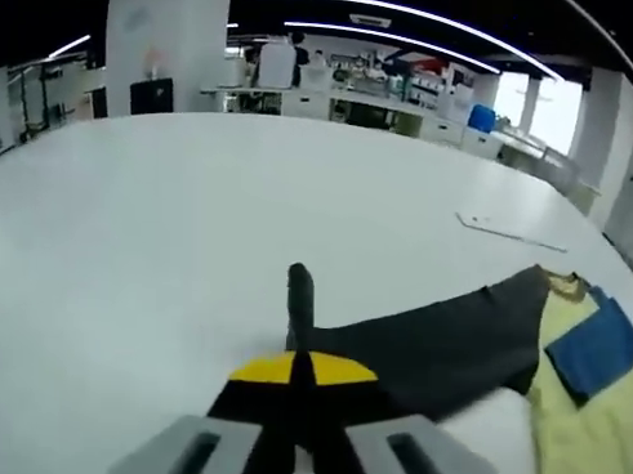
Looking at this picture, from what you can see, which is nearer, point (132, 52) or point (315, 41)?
point (132, 52)

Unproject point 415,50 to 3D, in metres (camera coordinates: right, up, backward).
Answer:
(2.457, 4.445, -5.096)

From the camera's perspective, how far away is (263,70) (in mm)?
1894

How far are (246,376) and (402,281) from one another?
0.21 metres

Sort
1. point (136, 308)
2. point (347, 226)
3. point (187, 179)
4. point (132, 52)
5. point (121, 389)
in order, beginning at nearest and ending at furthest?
point (121, 389) → point (136, 308) → point (347, 226) → point (187, 179) → point (132, 52)

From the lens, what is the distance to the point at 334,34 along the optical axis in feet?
16.69

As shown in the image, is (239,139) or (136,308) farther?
(239,139)

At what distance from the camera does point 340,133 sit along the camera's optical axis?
0.78m

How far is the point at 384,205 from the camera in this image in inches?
15.81

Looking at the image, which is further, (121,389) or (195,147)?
(195,147)

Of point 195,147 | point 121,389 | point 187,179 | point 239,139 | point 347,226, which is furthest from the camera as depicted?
point 239,139

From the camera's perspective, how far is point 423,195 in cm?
46.3

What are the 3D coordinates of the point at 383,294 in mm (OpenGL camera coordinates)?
(63, -53, -247)

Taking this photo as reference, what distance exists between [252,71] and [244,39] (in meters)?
3.95

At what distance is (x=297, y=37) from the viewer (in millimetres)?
3551

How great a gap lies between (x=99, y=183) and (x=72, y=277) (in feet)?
0.88

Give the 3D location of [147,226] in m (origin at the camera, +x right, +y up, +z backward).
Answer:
(-0.206, 0.014, -0.288)

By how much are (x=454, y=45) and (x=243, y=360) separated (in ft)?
24.18

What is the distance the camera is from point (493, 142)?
6.486 ft

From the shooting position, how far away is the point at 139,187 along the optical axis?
371 mm

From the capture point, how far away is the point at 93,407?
0.357ft

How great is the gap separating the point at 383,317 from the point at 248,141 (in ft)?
1.77

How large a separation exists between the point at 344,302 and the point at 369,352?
0.176ft
